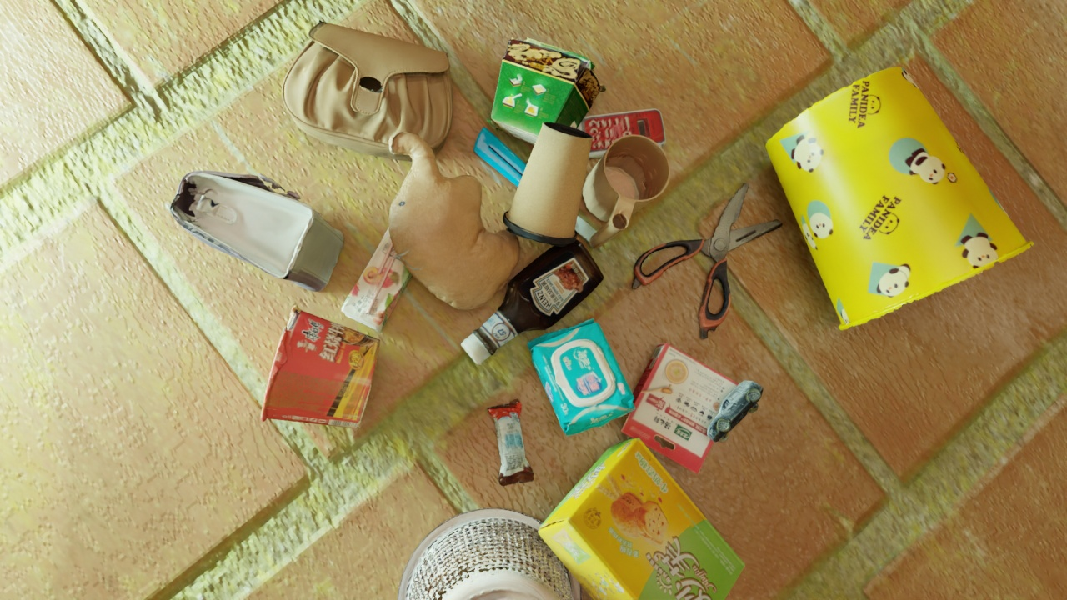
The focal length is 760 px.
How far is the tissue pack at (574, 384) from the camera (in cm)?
94.1
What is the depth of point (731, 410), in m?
0.917
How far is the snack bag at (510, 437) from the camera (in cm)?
95.1
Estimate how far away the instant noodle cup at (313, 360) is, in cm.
89.0
